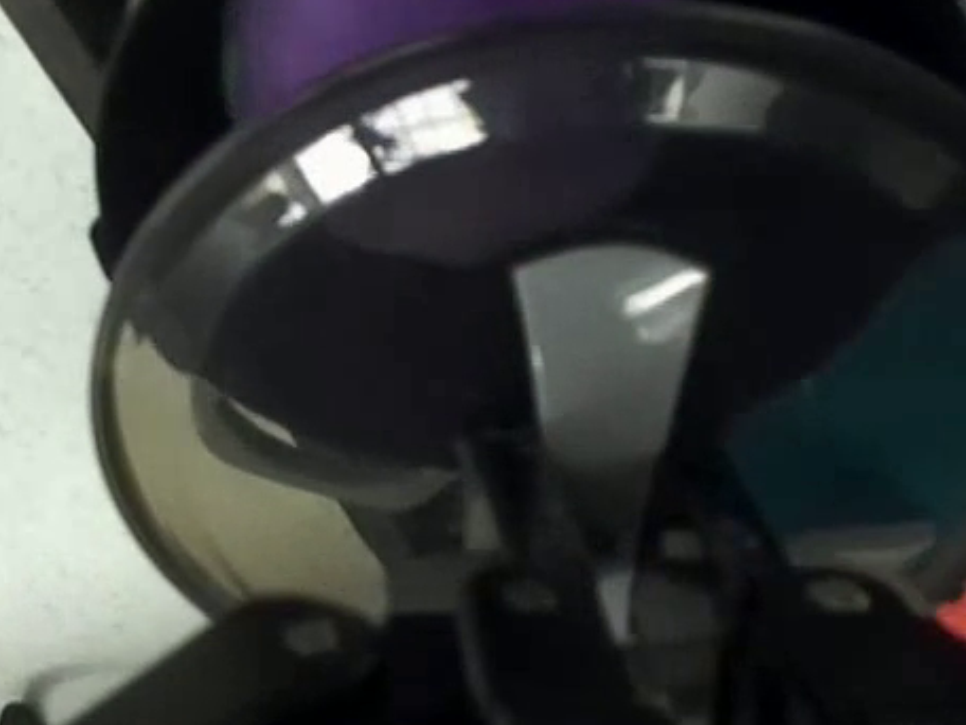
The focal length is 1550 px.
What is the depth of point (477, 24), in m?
0.150
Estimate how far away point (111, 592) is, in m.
0.421
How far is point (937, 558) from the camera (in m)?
0.193
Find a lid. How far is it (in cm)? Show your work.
Pixel: (636, 230)
Edges: (584, 10), (593, 525)
Span in pixels = √((593 - 584)² + (525 - 10)²) = 515 px
Real span ≈ 5.5 cm
Distance from the camera = focal length · real span / span in pixels = 1550 · 5.5 / 515 = 16.6 cm
